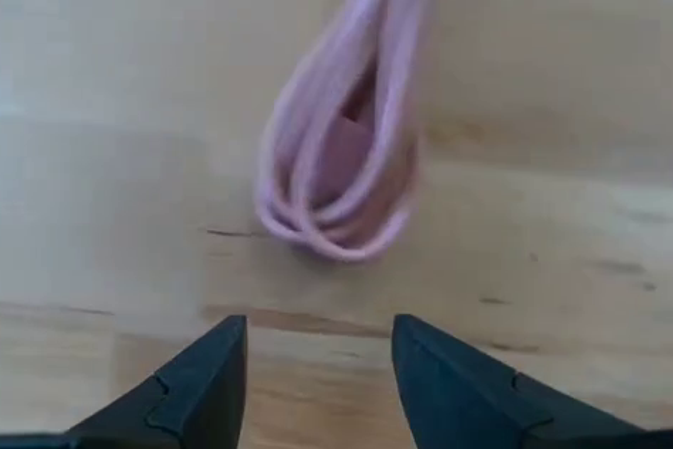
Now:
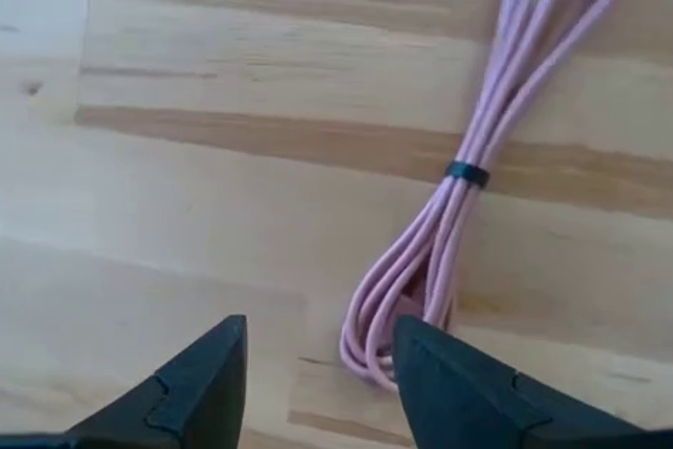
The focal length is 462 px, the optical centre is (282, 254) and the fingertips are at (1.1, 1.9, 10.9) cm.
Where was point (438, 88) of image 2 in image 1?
out of view
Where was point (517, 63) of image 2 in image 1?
out of view
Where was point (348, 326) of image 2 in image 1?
[266, 173]
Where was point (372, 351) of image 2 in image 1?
[304, 206]
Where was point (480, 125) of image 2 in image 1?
out of view
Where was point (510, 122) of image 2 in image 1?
out of view
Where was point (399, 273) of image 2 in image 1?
[329, 92]
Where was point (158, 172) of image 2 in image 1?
out of view
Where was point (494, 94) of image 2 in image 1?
out of view
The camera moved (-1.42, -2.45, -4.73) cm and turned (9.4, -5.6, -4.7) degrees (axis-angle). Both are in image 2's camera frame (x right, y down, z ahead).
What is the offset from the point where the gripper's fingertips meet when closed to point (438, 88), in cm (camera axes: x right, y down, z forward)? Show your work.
In image 1: out of view, so can't triangulate
Estimated depth ~ 14.5 cm
Right of the camera = (x - centre x) * depth / focal length = (438 - 282) * 14.5 / 462 = 4.9 cm
Down from the camera = (y - centre y) * depth / focal length = (88 - 254) * 14.5 / 462 = -5.2 cm
Offset = (right, down, depth) - fingertips = (4.9, -5.2, 14.5) - (1.1, 1.9, 10.9) = (3.8, -7.1, 3.6) cm
Would the fingertips close on that exact spot? no
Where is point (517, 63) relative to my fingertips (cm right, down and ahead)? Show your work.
In image 1: out of view, so can't triangulate
Estimated depth ~ 13.0 cm
Right of the camera = (x - centre x) * depth / focal length = (517 - 282) * 13.0 / 462 = 6.6 cm
Down from the camera = (y - centre y) * depth / focal length = (63 - 254) * 13.0 / 462 = -5.4 cm
Offset = (right, down, depth) - fingertips = (6.6, -5.4, 13.0) - (1.1, 1.9, 10.9) = (5.5, -7.3, 2.1) cm
Would the fingertips close on that exact spot? no
